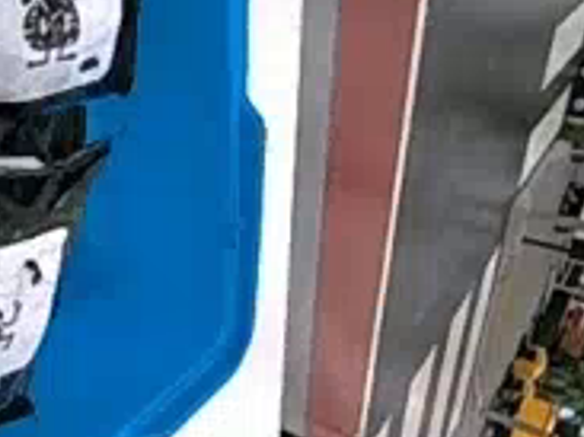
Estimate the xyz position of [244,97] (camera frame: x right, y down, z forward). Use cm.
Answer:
(-2.0, -4.8, 28.2)

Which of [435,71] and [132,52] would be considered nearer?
[132,52]

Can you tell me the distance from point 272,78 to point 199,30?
17.9cm

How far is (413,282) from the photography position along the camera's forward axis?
14.535ft

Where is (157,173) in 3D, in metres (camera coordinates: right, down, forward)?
(-0.059, -0.020, 0.297)

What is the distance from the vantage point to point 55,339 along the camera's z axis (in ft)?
0.96

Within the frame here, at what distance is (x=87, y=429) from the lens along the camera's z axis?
0.26 m

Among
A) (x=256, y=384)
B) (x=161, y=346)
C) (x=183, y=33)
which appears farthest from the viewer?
(x=256, y=384)

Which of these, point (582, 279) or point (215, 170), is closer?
point (215, 170)

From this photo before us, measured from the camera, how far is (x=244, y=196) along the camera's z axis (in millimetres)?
297

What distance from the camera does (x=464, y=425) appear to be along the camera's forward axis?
8027 millimetres

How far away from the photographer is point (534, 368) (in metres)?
10.29

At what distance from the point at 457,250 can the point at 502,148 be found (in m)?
1.03

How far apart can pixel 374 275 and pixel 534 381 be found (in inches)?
282.67

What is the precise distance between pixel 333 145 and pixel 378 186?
65.5 cm

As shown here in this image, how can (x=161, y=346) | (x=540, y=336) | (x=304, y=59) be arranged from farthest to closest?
(x=540, y=336) → (x=304, y=59) → (x=161, y=346)

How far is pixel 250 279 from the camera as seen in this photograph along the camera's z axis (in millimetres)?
314

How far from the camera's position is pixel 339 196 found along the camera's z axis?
3048mm

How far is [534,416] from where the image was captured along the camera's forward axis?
9454mm

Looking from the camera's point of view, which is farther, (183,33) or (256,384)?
(256,384)

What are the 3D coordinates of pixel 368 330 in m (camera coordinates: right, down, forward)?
(0.394, 0.611, 3.867)

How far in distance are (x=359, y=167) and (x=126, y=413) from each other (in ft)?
9.60

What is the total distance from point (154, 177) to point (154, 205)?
1.3 centimetres
